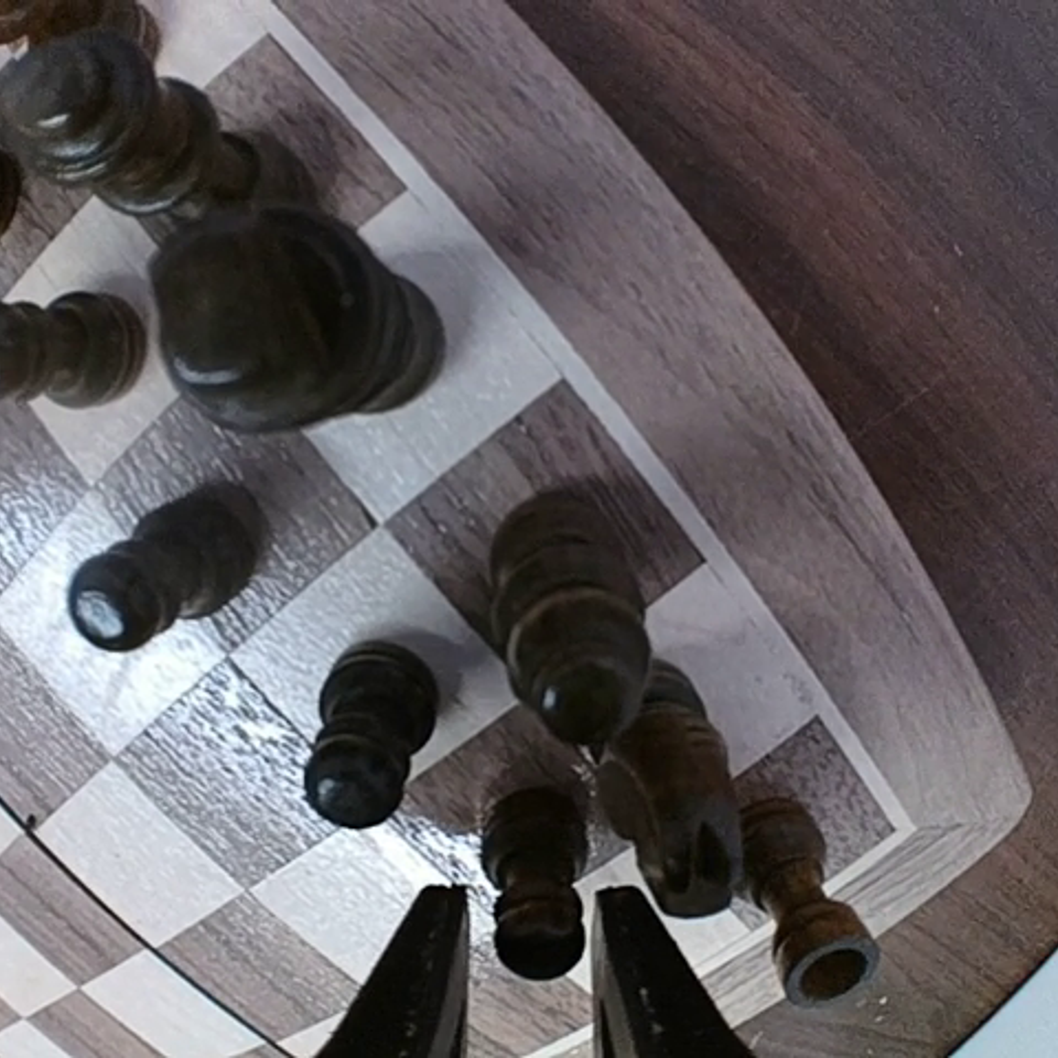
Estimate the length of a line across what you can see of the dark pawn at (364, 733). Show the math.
True size ≈ 1.1 cm
Endpoints: (323, 720), (415, 751)
Apparent size = sqrt((415 - 323)^2 + (751 - 720)^2) = 97 px
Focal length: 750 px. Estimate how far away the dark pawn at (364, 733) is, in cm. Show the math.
Distance = focal length * true size / apparent size = 750 * 1.1 / 97 = 8.5 cm
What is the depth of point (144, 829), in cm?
10.5
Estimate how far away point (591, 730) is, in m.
0.056
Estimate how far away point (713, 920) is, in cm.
11.0
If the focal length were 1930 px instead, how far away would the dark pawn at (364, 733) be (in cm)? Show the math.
Distance = focal length * true size / apparent size = 1930 * 1.1 / 97 = 21.9 cm
